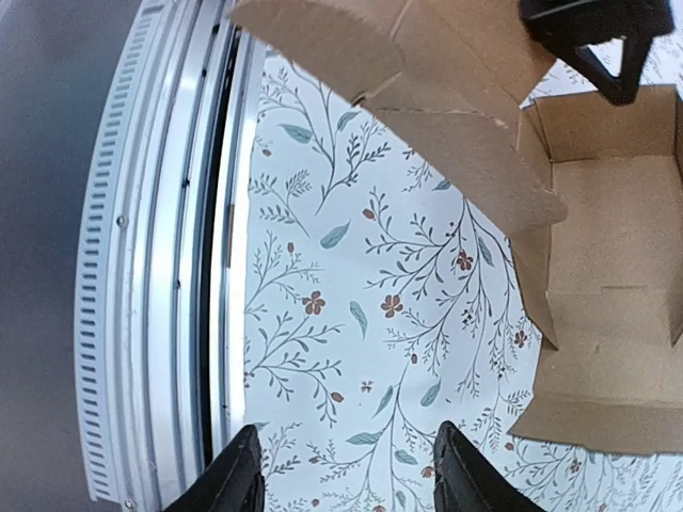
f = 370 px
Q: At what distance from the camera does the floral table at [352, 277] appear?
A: Approximately 29.5 centimetres
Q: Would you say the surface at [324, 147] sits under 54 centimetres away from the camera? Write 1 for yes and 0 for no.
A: 1
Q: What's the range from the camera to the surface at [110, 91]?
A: Approximately 31.1 centimetres
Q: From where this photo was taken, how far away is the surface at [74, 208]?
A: Approximately 29.3 centimetres
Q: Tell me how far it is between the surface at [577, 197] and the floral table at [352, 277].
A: Approximately 18.3 centimetres
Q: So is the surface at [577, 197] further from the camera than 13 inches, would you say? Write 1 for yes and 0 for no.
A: 0
